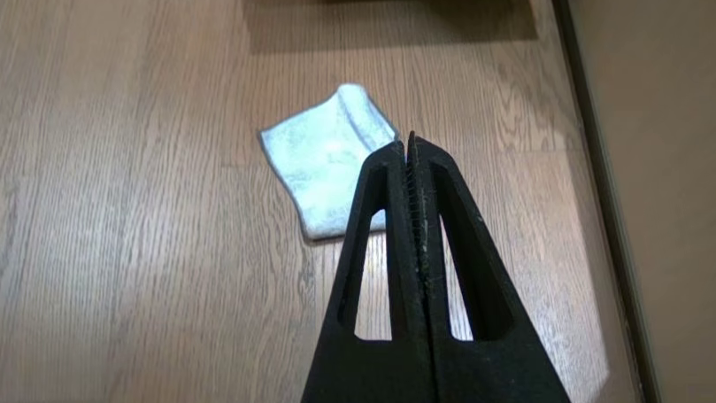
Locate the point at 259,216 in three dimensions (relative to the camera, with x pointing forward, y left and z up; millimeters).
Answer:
(750, 132, -18)

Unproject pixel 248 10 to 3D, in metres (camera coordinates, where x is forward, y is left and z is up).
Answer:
(0.873, 0.174, 0.300)

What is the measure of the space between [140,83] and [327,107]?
0.933 feet

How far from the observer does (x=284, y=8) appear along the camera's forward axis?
34.36 inches

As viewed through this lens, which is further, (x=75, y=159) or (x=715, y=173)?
(x=75, y=159)

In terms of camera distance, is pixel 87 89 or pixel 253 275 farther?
pixel 87 89

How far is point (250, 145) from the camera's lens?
0.788m

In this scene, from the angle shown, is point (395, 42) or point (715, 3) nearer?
point (715, 3)

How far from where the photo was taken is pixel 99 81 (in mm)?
831

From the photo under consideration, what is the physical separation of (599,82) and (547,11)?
195mm

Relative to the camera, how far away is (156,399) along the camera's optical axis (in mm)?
672

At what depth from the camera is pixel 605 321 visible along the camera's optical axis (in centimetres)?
69.7

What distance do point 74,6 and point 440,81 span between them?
1.930 feet

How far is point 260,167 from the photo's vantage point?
0.775m

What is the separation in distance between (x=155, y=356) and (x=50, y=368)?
127 millimetres

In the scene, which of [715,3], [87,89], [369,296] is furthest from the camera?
[87,89]

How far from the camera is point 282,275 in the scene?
72.1 cm

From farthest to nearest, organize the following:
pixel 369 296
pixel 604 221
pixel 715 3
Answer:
1. pixel 604 221
2. pixel 369 296
3. pixel 715 3

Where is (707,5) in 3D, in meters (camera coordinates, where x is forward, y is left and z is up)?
(0.492, -0.310, 0.174)

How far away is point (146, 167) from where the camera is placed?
0.779 meters

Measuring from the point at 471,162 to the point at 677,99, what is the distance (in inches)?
10.87

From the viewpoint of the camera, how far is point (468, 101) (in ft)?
2.644

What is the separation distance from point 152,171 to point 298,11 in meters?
0.330
